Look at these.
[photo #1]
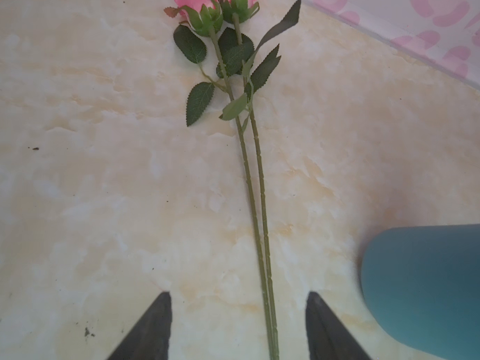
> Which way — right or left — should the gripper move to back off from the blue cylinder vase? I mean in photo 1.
Left.
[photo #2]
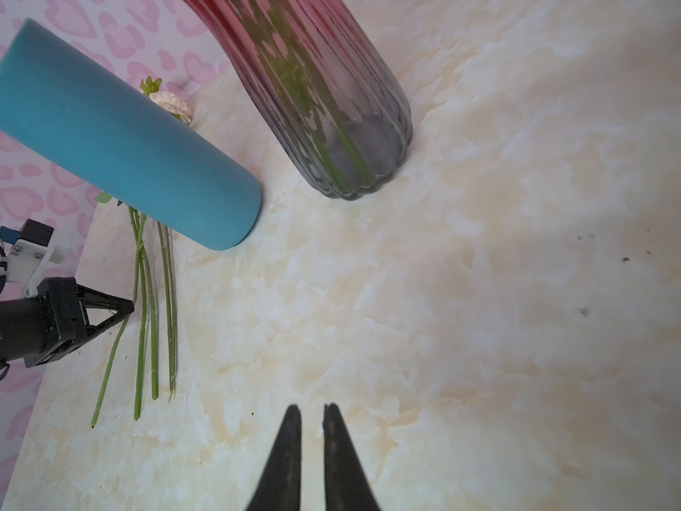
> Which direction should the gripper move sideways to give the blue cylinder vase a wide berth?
Right.
